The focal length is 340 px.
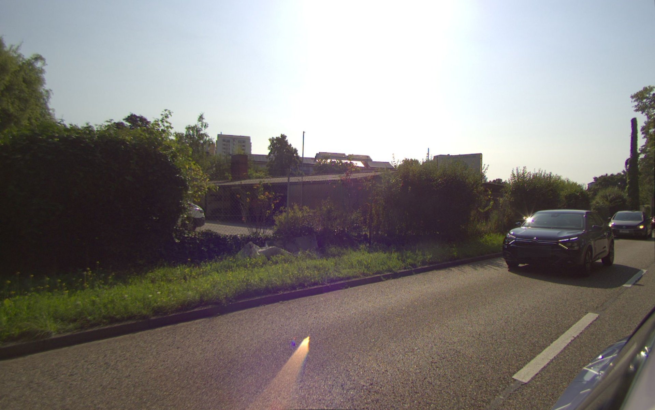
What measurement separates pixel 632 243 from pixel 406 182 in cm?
1219

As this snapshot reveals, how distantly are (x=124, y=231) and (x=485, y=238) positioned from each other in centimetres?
1207

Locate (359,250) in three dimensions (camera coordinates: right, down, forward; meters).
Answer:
(1.01, 1.32, 9.28)

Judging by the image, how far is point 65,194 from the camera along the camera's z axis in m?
5.92

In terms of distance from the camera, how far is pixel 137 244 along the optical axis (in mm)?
6730

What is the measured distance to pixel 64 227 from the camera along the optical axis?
596 cm

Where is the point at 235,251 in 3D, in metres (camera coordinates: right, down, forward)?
(-1.98, 1.11, 7.67)

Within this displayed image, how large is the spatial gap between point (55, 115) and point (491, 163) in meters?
24.7

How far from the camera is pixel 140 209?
268 inches

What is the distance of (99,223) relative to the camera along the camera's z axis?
626 centimetres

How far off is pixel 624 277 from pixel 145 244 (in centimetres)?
1032

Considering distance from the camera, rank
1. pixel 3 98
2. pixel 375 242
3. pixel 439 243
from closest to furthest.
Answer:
pixel 375 242 → pixel 439 243 → pixel 3 98

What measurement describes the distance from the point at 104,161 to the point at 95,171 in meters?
0.23

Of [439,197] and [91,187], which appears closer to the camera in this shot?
[91,187]

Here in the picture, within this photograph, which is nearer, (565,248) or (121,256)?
(121,256)

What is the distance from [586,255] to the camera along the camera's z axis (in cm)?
754

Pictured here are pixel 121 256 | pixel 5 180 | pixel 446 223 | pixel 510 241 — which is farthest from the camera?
pixel 446 223

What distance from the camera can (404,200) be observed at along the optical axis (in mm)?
11579

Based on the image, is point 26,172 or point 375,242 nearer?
point 26,172

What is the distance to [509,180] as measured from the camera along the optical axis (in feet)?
56.0

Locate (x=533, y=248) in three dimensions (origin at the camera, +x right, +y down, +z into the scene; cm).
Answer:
(501, 109, 808)

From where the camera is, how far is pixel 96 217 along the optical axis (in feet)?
20.4

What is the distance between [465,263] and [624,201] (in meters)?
30.8
